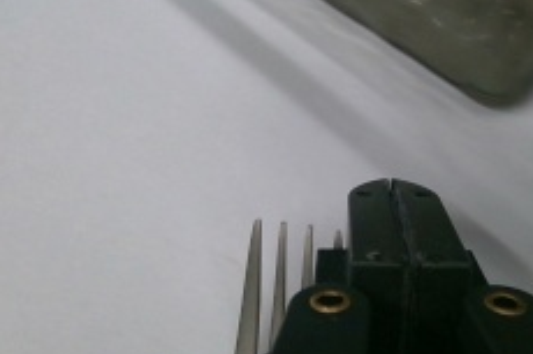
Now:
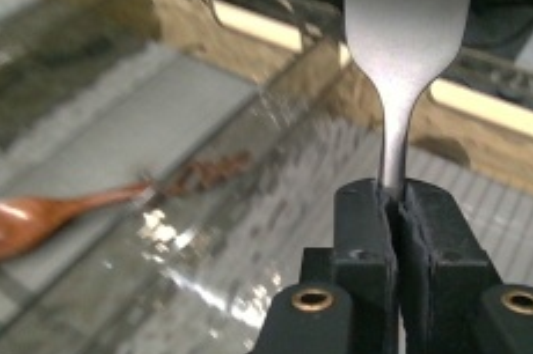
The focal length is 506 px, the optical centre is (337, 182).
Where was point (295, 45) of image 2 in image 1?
out of view
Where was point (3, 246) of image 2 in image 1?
out of view
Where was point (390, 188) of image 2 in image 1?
moved
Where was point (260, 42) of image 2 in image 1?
out of view
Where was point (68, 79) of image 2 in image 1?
out of view
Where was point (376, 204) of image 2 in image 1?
on the gripper
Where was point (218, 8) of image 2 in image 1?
out of view
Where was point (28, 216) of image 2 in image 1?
out of view
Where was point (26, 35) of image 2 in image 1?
out of view
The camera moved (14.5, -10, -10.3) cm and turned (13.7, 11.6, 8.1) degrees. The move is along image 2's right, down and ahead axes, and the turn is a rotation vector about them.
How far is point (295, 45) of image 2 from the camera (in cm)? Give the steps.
Match in image 1: out of view, so can't triangulate
Depth ≈ 35.1 cm
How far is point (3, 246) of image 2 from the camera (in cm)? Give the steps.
Match in image 1: out of view, so can't triangulate
Depth ≈ 27.9 cm
